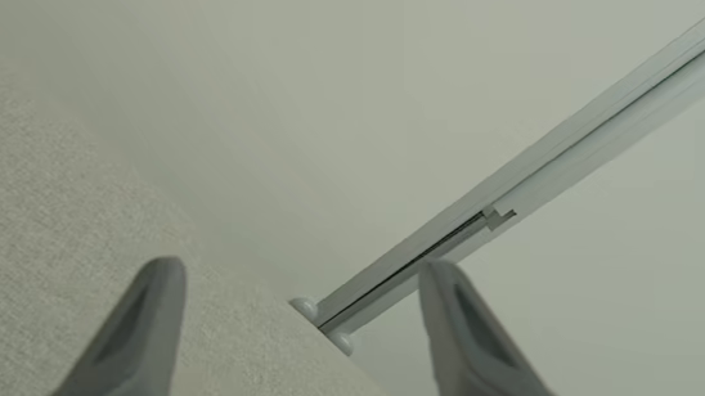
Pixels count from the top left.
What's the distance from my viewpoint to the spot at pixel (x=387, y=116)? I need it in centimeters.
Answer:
approximately 70.1 centimeters
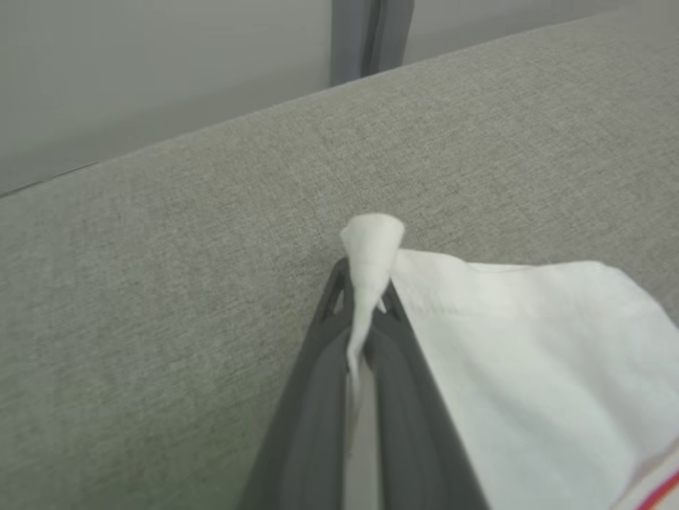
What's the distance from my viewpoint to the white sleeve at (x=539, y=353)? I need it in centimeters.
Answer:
approximately 11.1 centimeters
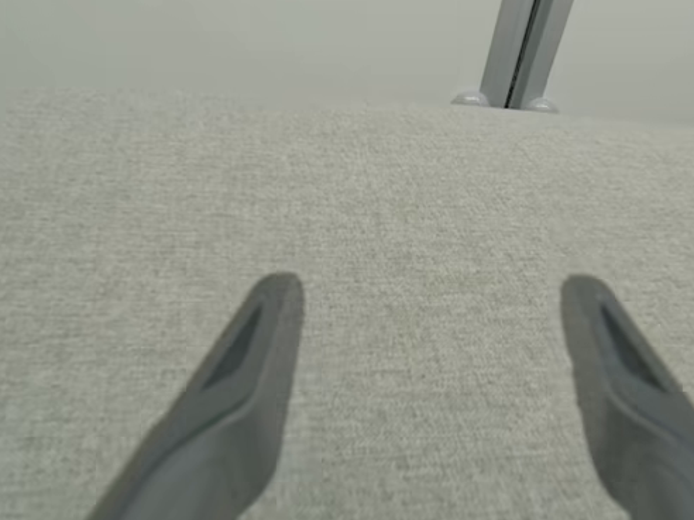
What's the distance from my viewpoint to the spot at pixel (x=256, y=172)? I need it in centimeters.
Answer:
approximately 24.4 centimeters
